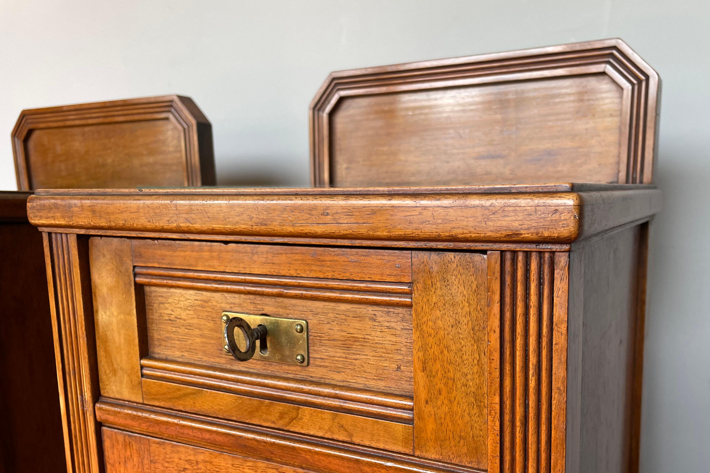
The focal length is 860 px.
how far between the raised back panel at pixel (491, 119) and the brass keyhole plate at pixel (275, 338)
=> Approx. 0.357 meters.
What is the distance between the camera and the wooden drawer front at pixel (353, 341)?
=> Approx. 0.555 meters.
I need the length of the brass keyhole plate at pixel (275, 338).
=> Approx. 0.063 meters.
